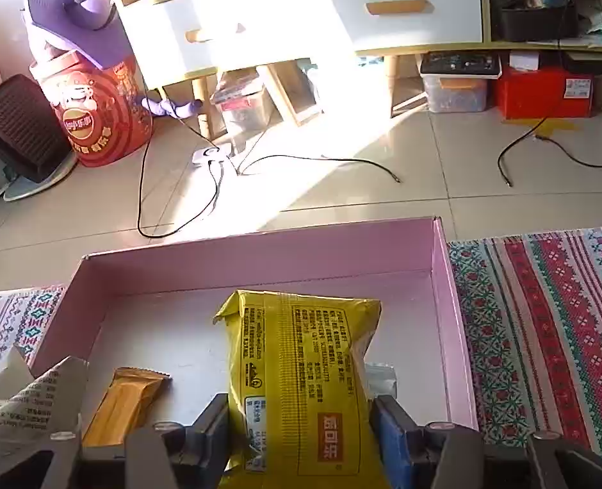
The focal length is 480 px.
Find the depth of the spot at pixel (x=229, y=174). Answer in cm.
About 105.8 cm from the camera.
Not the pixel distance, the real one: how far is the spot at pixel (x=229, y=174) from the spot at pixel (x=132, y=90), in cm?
Approximately 43.7 cm.
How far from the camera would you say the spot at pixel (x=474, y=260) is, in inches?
It's about 12.1 in away.
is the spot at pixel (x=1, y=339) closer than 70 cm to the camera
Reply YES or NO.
YES
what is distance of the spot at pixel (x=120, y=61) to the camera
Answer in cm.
Depth: 111.8 cm.
